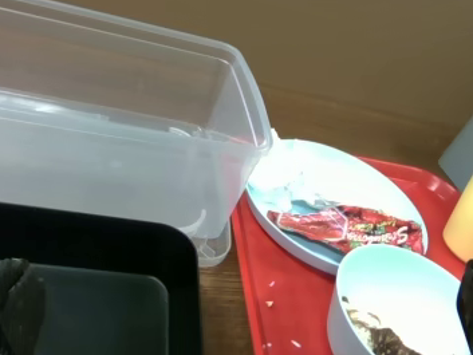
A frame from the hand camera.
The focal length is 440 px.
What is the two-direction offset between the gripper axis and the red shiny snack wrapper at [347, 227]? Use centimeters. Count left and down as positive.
[-8, 17]
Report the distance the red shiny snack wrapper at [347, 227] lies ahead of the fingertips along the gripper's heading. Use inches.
9
